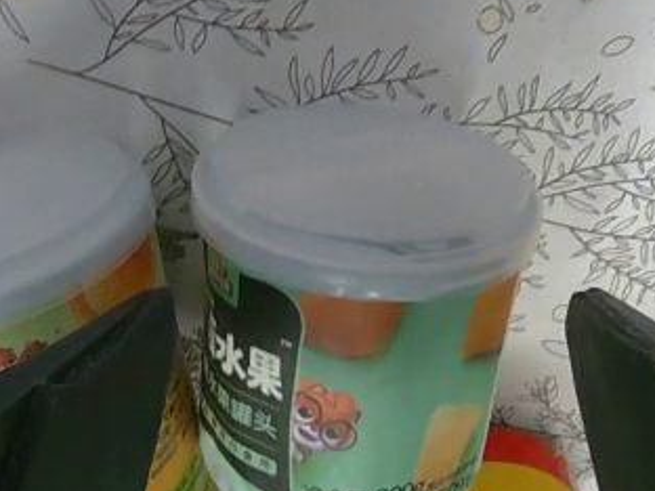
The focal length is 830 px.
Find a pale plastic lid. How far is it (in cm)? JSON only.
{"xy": [351, 202], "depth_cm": 14.6}
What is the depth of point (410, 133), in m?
0.173
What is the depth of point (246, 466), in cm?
16.1
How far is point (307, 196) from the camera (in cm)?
14.8
